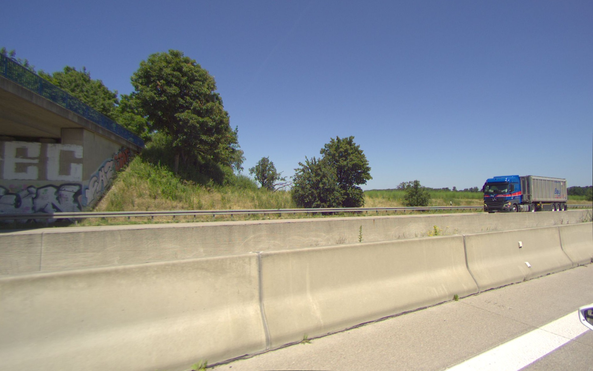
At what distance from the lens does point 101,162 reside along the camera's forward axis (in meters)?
23.4

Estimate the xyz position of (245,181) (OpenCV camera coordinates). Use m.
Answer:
(-6.17, -0.73, 35.27)

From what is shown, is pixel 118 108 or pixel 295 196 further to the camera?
pixel 118 108

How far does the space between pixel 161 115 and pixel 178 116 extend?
2.03 meters

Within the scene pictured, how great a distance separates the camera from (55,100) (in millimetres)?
17364

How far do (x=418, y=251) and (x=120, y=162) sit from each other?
1129 inches

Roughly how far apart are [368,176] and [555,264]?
29757 mm

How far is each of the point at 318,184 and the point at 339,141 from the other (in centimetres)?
747

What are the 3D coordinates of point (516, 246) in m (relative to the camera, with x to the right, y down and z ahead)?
(4.14, 1.07, 5.78)

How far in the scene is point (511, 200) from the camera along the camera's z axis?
101 ft

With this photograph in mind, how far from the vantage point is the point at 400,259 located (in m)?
4.09

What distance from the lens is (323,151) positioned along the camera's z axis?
3628 cm

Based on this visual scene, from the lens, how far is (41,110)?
16.9m

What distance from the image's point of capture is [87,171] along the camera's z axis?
21204 millimetres

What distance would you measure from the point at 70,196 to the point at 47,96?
6525mm

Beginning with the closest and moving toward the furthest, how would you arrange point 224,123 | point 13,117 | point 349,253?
point 349,253
point 13,117
point 224,123

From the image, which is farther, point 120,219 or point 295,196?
point 295,196

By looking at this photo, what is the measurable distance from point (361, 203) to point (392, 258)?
32.2 m

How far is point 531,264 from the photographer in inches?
225

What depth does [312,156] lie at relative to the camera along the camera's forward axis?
33428 millimetres

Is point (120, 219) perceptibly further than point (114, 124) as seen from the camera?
No

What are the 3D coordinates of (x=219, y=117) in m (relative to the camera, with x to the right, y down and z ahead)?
(-7.59, -6.47, 29.14)

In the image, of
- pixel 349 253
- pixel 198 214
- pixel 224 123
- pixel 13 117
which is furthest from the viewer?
pixel 224 123
